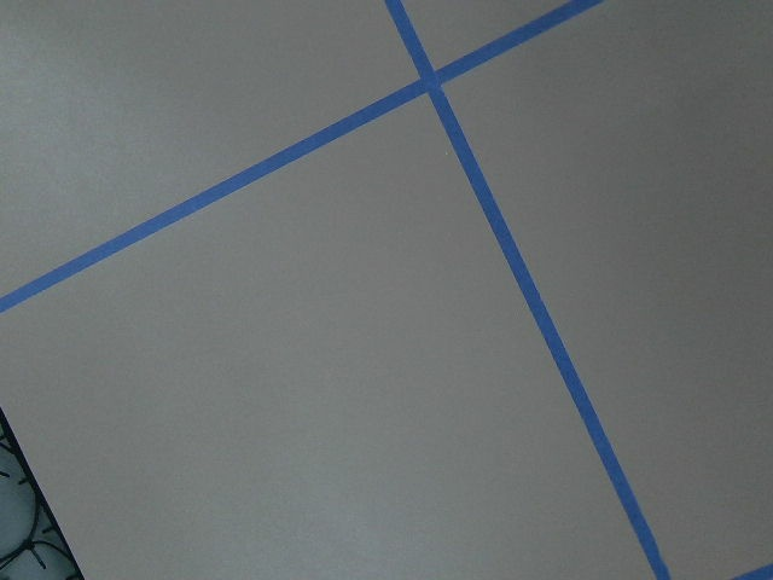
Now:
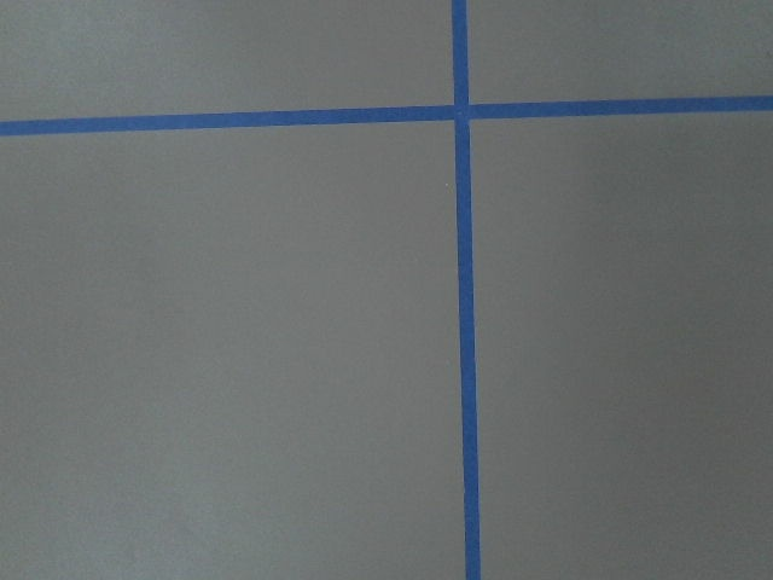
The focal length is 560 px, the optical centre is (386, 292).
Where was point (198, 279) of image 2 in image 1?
[266, 335]
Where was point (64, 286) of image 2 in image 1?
[158, 390]
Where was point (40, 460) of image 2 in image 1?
[204, 545]
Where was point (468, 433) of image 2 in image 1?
[563, 367]
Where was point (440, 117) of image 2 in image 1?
[413, 95]
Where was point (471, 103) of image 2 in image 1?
[436, 69]
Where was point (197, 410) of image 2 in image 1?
[316, 447]
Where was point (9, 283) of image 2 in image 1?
[112, 407]
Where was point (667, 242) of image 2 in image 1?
[675, 112]
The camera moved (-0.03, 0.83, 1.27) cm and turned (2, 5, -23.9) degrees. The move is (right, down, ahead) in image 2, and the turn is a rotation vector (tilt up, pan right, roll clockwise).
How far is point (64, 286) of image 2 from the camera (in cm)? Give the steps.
Match in image 1: (158, 390)
Lens distortion: small
With the camera's turn undone = (158, 390) rotated by (-2, -5, 23.9) degrees = (73, 298)
Shift in y = 298 - 286 = 12 px
Pixels from centre = 298 - 292 = 6 px
Depth = (focal length * move down - pixels from centre * move ahead) / shift = (560 * 0.83 - 6 * 1.27) / 12 = (464.8 - 7.62) / 12 = 457.18 / 12 = 38.1 cm
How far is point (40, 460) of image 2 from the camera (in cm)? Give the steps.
Match in image 1: (204, 545)
Lens distortion: small
With the camera's turn undone = (204, 545) rotated by (-2, -5, 23.9) degrees = (49, 467)
Shift in x = 49 - 40 = 9 px, too small to triangulate
Estimated depth ≈ 38.1 cm
